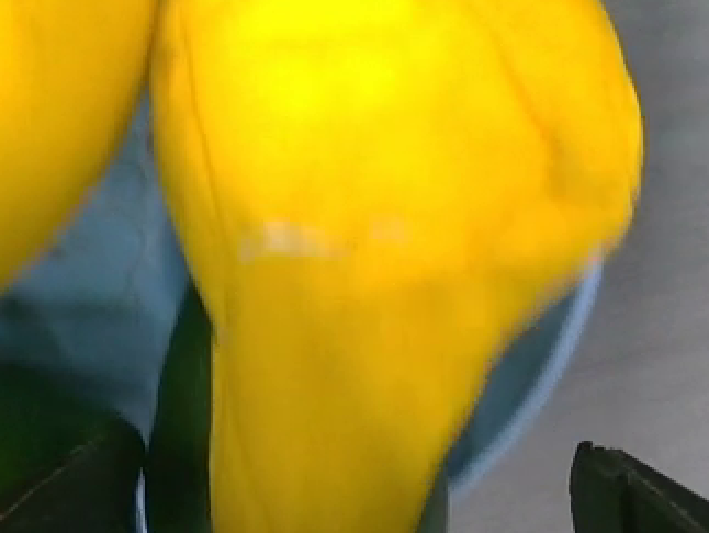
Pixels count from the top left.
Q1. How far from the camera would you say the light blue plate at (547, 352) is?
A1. 160 mm

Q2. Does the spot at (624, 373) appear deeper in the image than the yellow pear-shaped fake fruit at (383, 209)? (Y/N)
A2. Y

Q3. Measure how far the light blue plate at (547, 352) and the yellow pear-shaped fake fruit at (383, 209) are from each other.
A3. 83 mm

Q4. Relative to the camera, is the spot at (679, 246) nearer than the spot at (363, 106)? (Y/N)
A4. N

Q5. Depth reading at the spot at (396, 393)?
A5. 90 mm

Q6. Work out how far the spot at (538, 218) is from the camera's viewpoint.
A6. 92 mm

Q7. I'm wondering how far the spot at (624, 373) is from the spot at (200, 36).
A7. 154 mm

